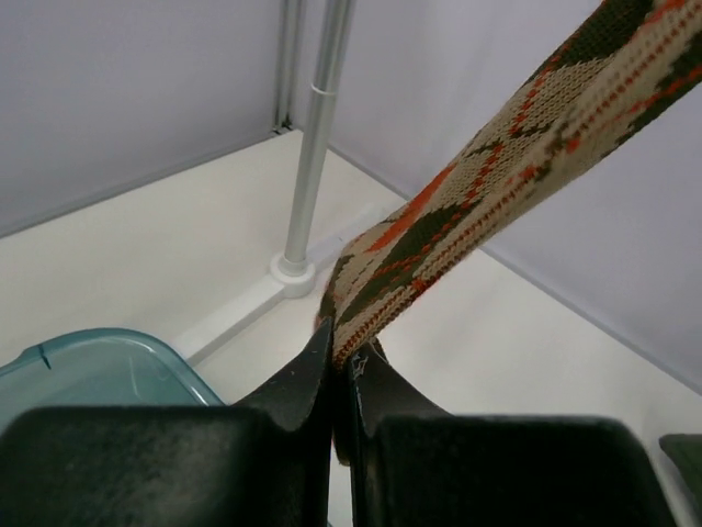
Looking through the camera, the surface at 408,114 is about 26.4 in away.
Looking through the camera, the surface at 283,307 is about 20.0 in away.
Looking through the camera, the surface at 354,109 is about 28.8 in away.
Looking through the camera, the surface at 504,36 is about 20.9 in away.
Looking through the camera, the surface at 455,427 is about 1.3 in away.
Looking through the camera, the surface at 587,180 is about 21.5 in away.
